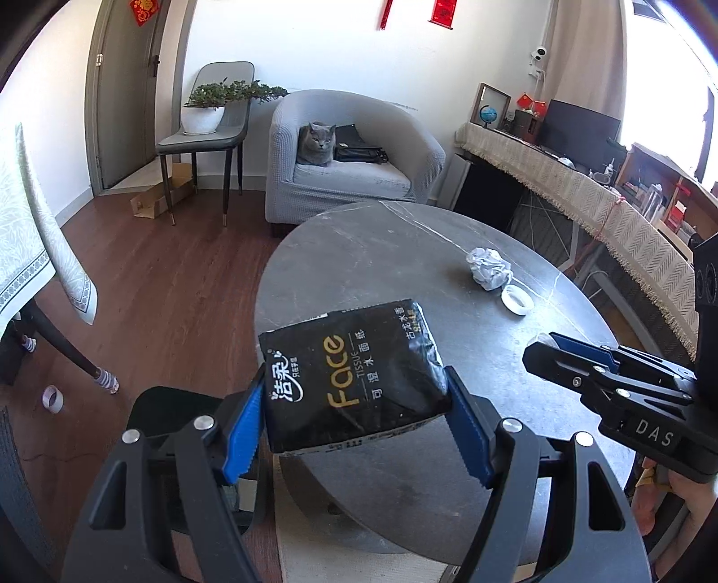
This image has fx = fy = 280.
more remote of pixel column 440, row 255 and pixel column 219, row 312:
pixel column 219, row 312
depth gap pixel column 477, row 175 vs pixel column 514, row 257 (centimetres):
100.2
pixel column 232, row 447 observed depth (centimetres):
6.6
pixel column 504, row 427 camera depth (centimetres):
7.0
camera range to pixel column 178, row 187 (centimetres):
124.1
